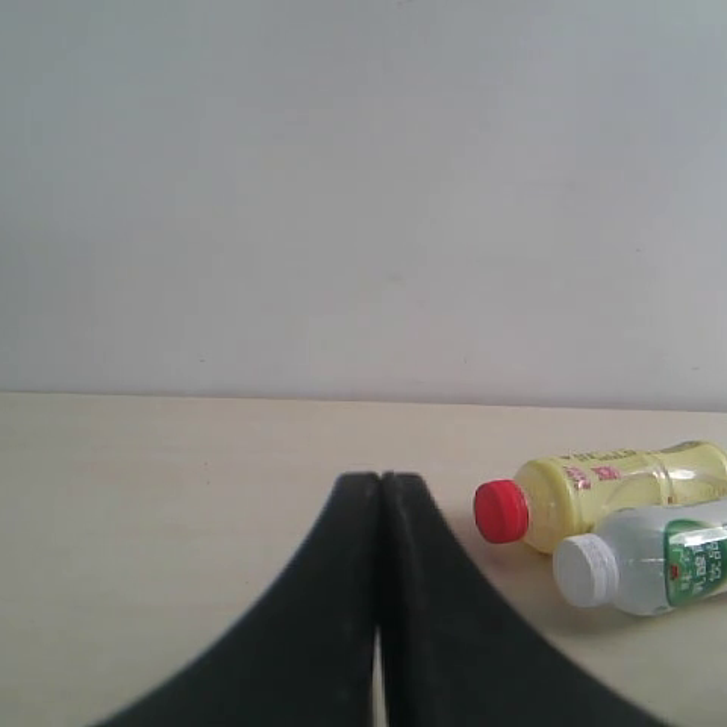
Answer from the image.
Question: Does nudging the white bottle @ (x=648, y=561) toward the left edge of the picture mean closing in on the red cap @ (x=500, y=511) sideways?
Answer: yes

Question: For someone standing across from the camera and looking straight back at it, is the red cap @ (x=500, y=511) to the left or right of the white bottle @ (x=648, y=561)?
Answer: right

